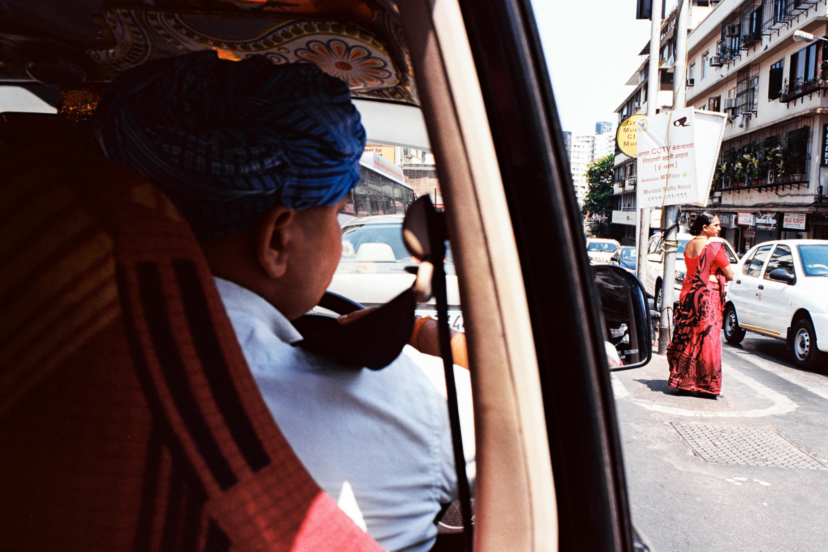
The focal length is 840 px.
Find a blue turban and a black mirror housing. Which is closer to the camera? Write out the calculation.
Blue turban: at (234, 135), depth ≈ 86.8 cm
Black mirror housing: at (624, 315), depth ≈ 113.2 cm
Comparison: 86.8 < 113.2
Closer to the camera: blue turban
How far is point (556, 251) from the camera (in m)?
0.841
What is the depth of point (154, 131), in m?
0.883
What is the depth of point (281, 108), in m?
0.886
